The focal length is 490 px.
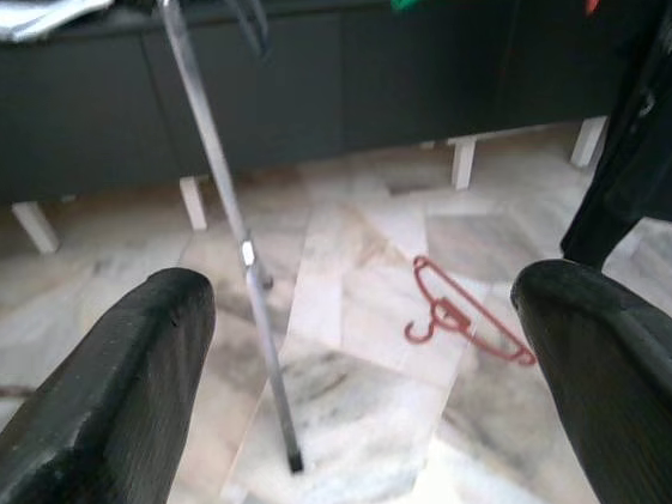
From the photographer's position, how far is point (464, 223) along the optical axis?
1.232m

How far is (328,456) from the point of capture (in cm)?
80.5

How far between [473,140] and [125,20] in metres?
0.811

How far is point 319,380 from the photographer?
2.987ft

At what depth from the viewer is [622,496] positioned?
0.230ft

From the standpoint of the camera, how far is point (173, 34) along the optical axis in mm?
516

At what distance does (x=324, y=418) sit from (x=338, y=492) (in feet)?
0.422

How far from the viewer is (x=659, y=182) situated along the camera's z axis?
63.0cm

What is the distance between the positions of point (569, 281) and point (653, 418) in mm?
29

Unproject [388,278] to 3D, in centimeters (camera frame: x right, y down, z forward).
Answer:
(11.7, 5.9, 109.6)

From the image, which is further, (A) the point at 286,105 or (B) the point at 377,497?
(A) the point at 286,105

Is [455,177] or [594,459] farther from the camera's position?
[455,177]

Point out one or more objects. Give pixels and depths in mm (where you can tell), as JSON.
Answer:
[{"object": "black garment", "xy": [643, 151], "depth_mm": 624}, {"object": "silver rack leg", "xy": [237, 234], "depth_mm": 711}, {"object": "dark cabinet", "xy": [71, 114], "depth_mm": 910}, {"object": "red hanger", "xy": [465, 320]}]

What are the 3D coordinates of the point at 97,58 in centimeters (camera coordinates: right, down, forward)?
(-41.7, -34.0, 86.0)

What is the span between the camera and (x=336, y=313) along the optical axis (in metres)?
1.027

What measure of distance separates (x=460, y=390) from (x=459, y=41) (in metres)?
0.670

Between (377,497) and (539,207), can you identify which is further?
(539,207)

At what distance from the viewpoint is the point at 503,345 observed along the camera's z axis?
0.949 metres
